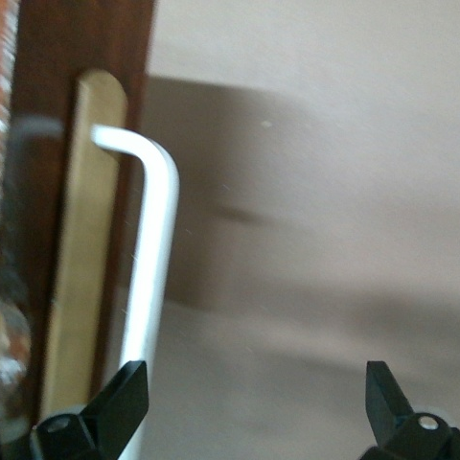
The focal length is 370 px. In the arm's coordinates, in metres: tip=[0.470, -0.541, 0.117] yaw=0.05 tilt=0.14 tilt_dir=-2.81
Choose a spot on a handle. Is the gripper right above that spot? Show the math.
Handle: at (149, 240)
Going straight down, the gripper lands at: (291, 293)
Offset right in the image: about -0.039 m
Offset up in the image: about 0.062 m
Image right, in the arm's axes = (cos(yaw), sin(yaw)) = (cos(0.05), sin(0.05)) = (0.999, 0.050)
Image up, in the arm's axes = (-sin(yaw), cos(yaw)) = (-0.050, 0.999)
Move = offset right * image right + offset up * image up = -0.039 * (0.999, 0.050) + 0.062 * (-0.050, 0.999) = (-0.042, 0.060) m
New position = tip + move = (0.470, -0.541) + (-0.042, 0.060) = (0.428, -0.481) m
Distance to move = sqrt((-0.042)^2 + 0.060^2) = 0.073 m
Lined up (within 0.02 m)? 0.073 >= 0.02, so no
